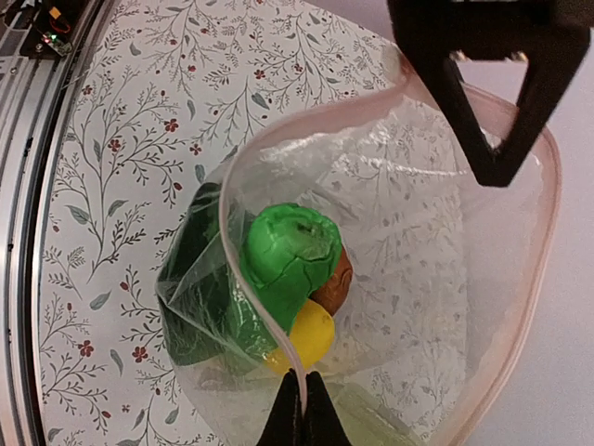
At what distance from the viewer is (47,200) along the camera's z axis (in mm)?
282

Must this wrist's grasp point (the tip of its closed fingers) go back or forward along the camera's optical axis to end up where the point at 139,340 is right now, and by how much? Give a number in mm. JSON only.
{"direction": "forward", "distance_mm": 210}

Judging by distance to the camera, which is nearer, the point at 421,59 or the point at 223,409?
the point at 421,59

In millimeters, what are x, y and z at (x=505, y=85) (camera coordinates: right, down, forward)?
(429, -281, 518)

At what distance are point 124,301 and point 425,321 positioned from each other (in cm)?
46.4

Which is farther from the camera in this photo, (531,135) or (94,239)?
(94,239)

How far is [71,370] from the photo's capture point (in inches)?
10.15

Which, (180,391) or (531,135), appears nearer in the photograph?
(531,135)

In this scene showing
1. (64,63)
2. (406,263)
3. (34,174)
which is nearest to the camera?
(34,174)

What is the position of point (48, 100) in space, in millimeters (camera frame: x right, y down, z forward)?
(-318, -152, 294)

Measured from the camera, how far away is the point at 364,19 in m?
0.62

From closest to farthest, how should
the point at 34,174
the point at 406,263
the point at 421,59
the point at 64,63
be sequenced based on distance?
1. the point at 421,59
2. the point at 34,174
3. the point at 64,63
4. the point at 406,263

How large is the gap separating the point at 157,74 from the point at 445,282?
590 mm

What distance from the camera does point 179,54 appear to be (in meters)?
0.39

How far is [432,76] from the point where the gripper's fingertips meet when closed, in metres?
0.11

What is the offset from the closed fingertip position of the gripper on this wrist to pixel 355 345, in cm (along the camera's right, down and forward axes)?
(7.9, 12.6, 33.2)

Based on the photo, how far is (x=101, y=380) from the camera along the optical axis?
271 millimetres

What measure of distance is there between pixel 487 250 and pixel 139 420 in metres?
0.64

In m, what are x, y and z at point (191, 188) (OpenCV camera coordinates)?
(-0.129, -0.039, 0.366)

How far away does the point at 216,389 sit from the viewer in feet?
1.04

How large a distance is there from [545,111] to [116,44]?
48.2 cm

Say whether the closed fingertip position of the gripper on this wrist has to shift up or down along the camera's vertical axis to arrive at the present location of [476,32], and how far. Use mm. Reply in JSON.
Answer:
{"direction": "up", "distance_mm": 109}

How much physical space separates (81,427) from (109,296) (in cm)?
16.4

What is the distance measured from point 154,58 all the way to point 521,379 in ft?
2.66

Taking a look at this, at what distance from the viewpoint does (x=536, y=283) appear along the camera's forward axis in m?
0.45

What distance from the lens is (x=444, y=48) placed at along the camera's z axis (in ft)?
0.28

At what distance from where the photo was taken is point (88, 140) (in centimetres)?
31.5
